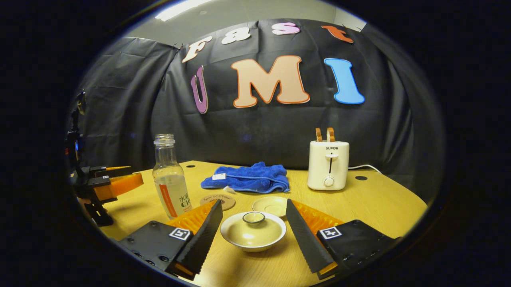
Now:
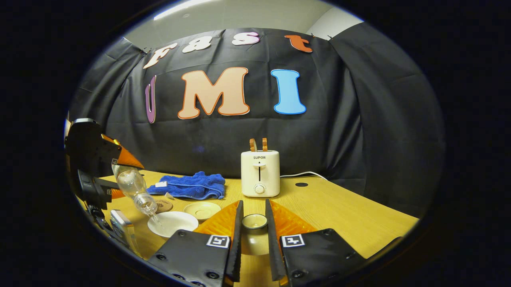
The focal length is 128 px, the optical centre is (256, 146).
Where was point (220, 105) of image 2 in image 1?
[279, 93]
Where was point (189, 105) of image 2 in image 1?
[245, 93]
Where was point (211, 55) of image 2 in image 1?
[256, 44]
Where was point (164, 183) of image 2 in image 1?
[223, 175]
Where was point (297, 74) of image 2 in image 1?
[349, 63]
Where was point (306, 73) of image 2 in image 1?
[357, 63]
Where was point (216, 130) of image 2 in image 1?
[276, 119]
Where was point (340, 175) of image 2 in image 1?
[394, 170]
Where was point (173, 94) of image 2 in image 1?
[223, 84]
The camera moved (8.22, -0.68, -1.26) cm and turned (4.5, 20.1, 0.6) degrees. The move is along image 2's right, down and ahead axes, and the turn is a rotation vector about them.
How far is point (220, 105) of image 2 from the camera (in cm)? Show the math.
Same point in image 1: (279, 93)
Lens distortion: too large to triangulate
Estimated depth ≈ 58.5 cm
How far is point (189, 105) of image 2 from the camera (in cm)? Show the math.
Same point in image 1: (245, 93)
Lens distortion: too large to triangulate
Estimated depth ≈ 56.7 cm
